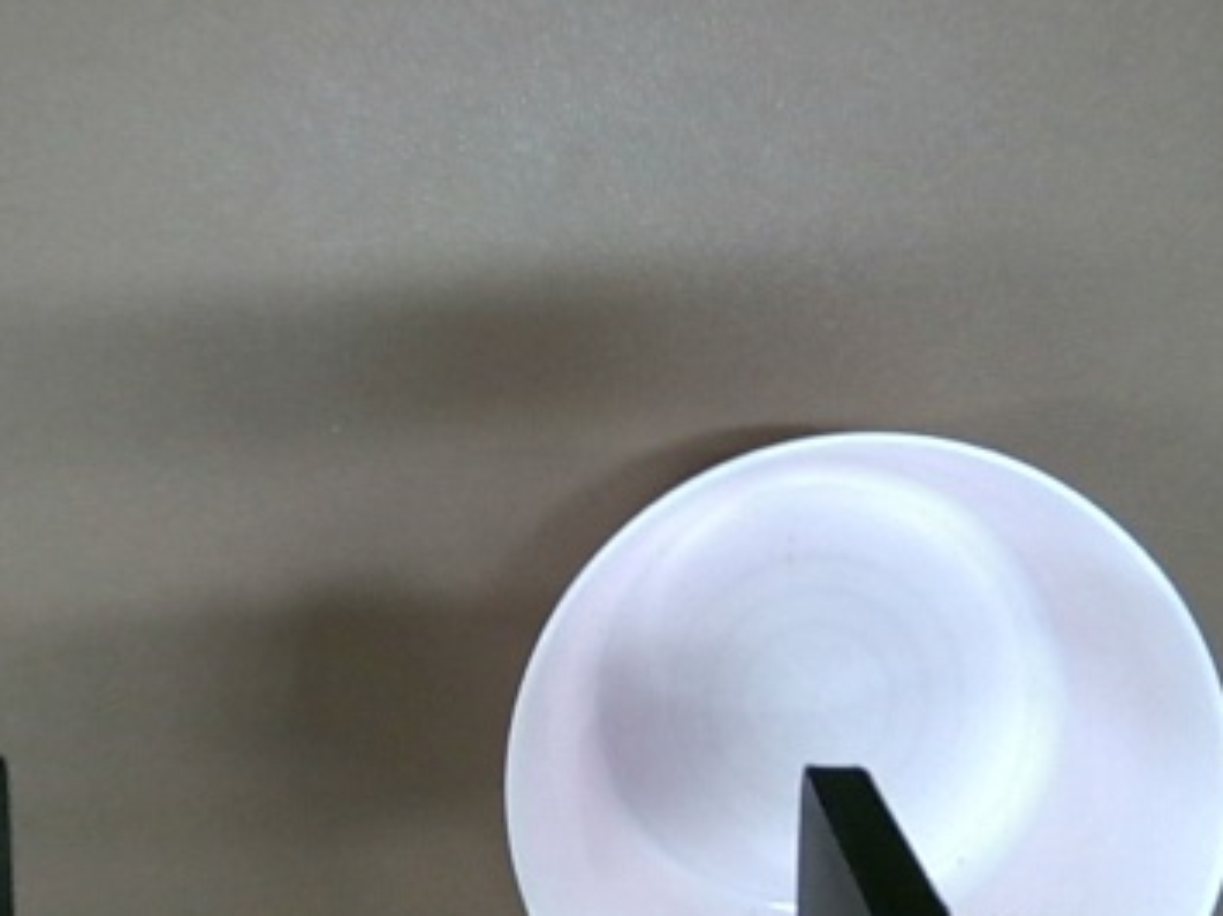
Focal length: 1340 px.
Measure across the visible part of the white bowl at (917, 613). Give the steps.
Actual size ≈ 12.0 cm
Edges: (514, 834), (1214, 670)
Size in pixels = √((1214 − 514)² + (834 − 670)²) = 719 px
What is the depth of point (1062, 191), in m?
0.260
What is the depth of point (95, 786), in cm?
27.2
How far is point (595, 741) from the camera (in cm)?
26.7
